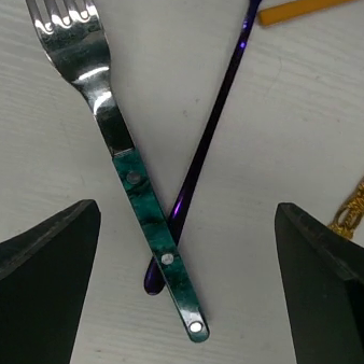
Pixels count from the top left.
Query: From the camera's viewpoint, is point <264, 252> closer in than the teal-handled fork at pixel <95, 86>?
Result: no
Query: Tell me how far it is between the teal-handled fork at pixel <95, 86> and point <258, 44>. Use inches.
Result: 3.0 in
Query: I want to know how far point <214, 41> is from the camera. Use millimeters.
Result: 183 mm
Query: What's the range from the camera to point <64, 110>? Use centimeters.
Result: 18.6 cm
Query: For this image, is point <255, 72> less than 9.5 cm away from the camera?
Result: no
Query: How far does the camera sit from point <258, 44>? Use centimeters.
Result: 18.5 cm
